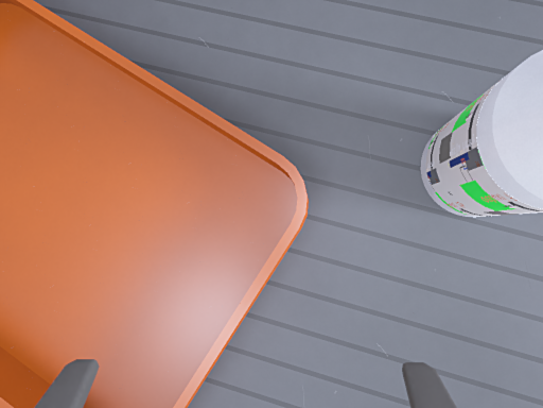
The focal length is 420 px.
Q1. Which of the point at (x=76, y=343) and the bottle at (x=492, y=150) is at the greater distance from the camera? Return JSON.
A1. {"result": "point at (x=76, y=343)"}

Q2. How far is the tray at (x=124, y=220) from the bottle at (x=492, y=150) in millimetres? A rough figure will do. Return JSON.
A2. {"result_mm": 249}

Q3. Depth to the point at (x=315, y=389), please. [millimetres] A rough figure will do. Return JSON.
A3. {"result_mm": 299}

Q4. Work out how far the point at (x=423, y=232) is from the camera's viewpoint. [millimetres] A rough figure will do. Return JSON.
A4. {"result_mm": 298}

Q5. For the log: distance between the point at (x=501, y=100) and the point at (x=76, y=343) in millimetres? A rough figure will do. Return JSON.
A5. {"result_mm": 315}

Q6. Quick one: depth of the point at (x=440, y=75) in millimetres? A rough figure will do. Return JSON.
A6. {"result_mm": 303}

Q7. Please identify which of the point at (x=501, y=100) and the point at (x=347, y=200) is nearest the camera. Return JSON.
A7. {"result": "point at (x=501, y=100)"}

Q8. How far apart, point to point, are the point at (x=423, y=232) and the point at (x=347, y=200) in millimetres? A rough figure will do. Return JSON.
A8. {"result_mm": 57}

